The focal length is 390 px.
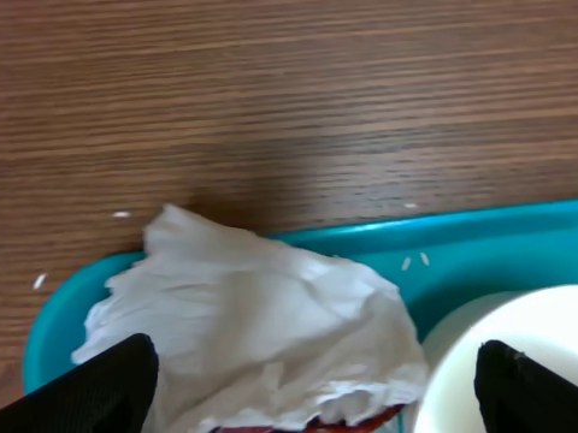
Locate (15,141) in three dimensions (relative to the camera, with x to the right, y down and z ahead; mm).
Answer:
(-120, -33, 180)

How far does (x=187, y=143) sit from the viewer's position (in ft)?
0.582

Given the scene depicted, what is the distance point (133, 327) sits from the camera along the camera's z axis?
144 millimetres

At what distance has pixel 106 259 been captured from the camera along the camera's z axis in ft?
0.567

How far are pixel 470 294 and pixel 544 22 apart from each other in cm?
13.1

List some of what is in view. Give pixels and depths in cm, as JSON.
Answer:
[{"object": "napkin", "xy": [257, 324], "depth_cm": 14.1}]

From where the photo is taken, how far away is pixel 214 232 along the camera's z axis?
149 millimetres

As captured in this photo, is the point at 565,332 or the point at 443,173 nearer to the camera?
the point at 565,332

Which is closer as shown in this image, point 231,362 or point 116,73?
point 231,362

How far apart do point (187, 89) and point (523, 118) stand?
0.154 meters

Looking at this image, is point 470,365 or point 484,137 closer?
point 470,365

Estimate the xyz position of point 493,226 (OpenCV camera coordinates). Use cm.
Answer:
(9.0, 0.4, 16.6)

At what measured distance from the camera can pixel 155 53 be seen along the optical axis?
0.583ft

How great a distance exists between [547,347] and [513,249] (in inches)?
2.03

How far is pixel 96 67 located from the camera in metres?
0.179

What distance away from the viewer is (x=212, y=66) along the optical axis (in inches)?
6.97

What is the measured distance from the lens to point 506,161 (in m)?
0.174

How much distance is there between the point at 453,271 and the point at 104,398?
0.146 m
